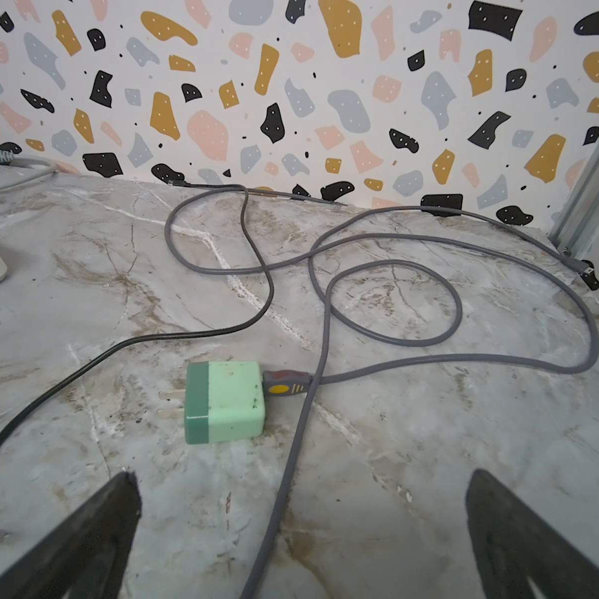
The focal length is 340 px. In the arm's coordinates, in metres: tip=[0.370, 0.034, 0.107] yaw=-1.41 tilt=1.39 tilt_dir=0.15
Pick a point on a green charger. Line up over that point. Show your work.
Green charger: at (225, 402)
Spot straight below the gripper: (290, 596)
Offset right in the image ≈ -0.042 m
Offset up in the image ≈ 0.073 m
Image right, in the arm's axes = (cos(yaw), sin(yaw)) = (cos(-1.41), sin(-1.41)) = (0.160, -0.987)
Image up, in the arm's axes = (-sin(yaw), cos(yaw)) = (0.987, 0.160)
Move = offset right * image right + offset up * image up = -0.042 * (0.160, -0.987) + 0.073 * (0.987, 0.160) = (0.065, 0.053) m
Target = tip + move = (0.370, 0.034) + (0.065, 0.053) = (0.435, 0.087) m
Distance to move = sqrt(0.065^2 + 0.053^2) = 0.084 m
Lined up to begin with (within 0.02 m)? 0.084 >= 0.02, so no
